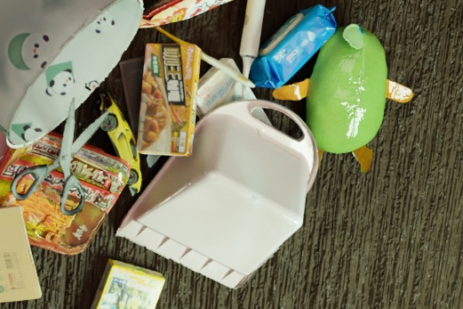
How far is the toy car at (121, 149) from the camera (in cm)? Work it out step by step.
Edges: (99, 94), (141, 183)
Actual size across the view ≈ 13.8 cm
Size in pixels = sqrt((141 - 99)^2 + (183 - 94)^2) = 98 px
Focal length ≈ 820 px
Distance = focal length * actual size / size in pixels = 820 * 13.8 / 98 = 115.5 cm
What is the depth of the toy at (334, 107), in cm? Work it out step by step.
Edges: (284, 85), (366, 172)
Actual size across the view ≈ 17.8 cm
Size in pixels = sqrt((366 - 284)^2 + (172 - 85)^2) = 120 px
Distance = focal length * actual size / size in pixels = 820 * 17.8 / 120 = 121.6 cm
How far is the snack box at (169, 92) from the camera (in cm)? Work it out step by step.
Edges: (173, 43), (163, 155)
Actual size across the view ≈ 15.6 cm
Size in pixels = sqrt((173 - 163)^2 + (155 - 43)^2) = 112 px
Distance = focal length * actual size / size in pixels = 820 * 15.6 / 112 = 114.2 cm
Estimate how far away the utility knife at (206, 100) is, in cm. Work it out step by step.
Edges: (145, 162), (246, 87)
Actual size across the view ≈ 18.1 cm
Size in pixels = sqrt((246 - 145)^2 + (162 - 87)^2) = 126 px
Distance = focal length * actual size / size in pixels = 820 * 18.1 / 126 = 117.8 cm
